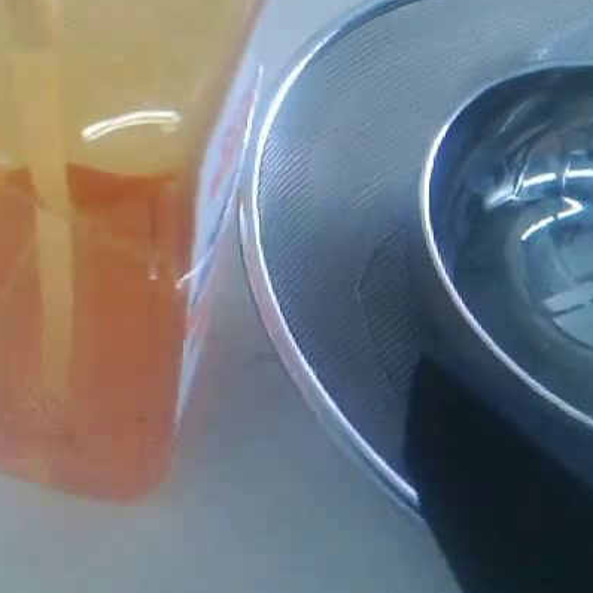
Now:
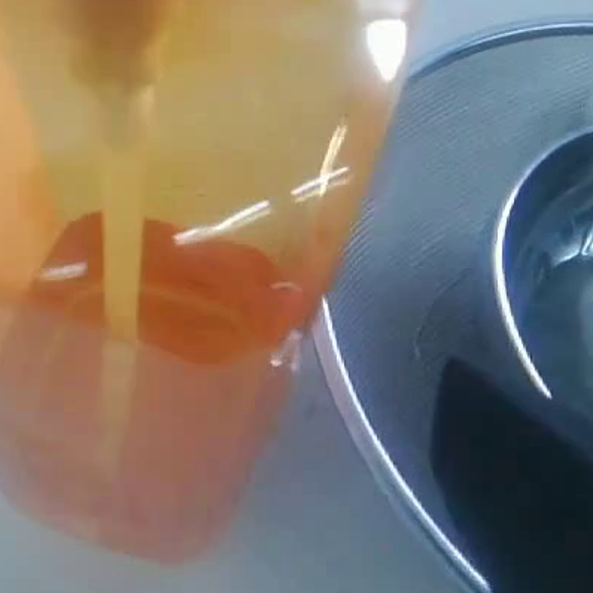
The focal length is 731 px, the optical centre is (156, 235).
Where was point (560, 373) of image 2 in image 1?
[493, 313]
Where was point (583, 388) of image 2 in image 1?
[513, 322]
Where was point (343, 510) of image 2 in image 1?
[290, 452]
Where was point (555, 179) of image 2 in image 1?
[483, 124]
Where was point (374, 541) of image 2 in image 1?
[320, 481]
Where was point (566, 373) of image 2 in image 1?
[499, 312]
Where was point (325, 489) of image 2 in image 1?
[273, 434]
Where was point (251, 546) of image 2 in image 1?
[201, 490]
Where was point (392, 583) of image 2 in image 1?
[337, 519]
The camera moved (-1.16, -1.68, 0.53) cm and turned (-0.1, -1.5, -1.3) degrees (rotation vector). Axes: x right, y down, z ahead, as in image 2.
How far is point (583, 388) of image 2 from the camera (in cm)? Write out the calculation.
In image 1: (513, 322)
Lens distortion: too large to triangulate
Depth by eye ≈ 22.7 cm
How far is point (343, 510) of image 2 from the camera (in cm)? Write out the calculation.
In image 1: (290, 452)
Lens distortion: small
With the camera's turn undone = (290, 452) rotated by (0.1, 1.5, 1.3) degrees = (305, 455)
Parallax in y = 455 - 510 = -55 px
Pixels from centre = 455 - 235 = 220 px
Depth = (focal length * move down - pixels from centre * move ahead) / parallax = (731 * (-1.68) - 220 * 0.53) / (-55) = (-1228.08 - 116.6) / (-55) = -1344.68 / (-55) = 24.4 cm
